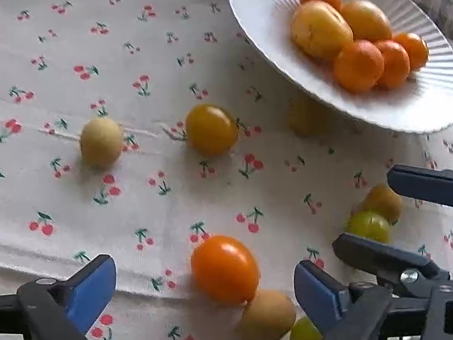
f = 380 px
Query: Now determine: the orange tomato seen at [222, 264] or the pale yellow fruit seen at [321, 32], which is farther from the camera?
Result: That would be the pale yellow fruit.
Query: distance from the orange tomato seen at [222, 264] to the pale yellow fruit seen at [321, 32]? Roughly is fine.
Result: Just about 176 millimeters.
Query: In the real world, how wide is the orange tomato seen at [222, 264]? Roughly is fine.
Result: Looks like 35 millimeters.
